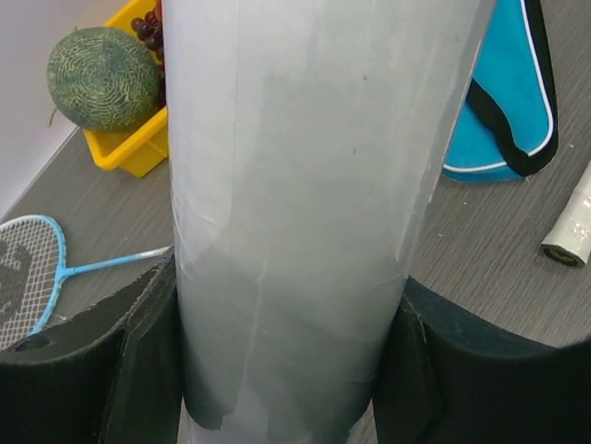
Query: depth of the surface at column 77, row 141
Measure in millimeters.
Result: 637
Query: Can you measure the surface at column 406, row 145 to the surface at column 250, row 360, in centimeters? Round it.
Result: 5
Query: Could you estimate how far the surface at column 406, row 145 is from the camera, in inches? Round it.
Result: 3
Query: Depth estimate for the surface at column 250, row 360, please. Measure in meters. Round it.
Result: 0.09
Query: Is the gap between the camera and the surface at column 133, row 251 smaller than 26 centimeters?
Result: No.
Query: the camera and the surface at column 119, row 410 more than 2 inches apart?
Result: Yes.
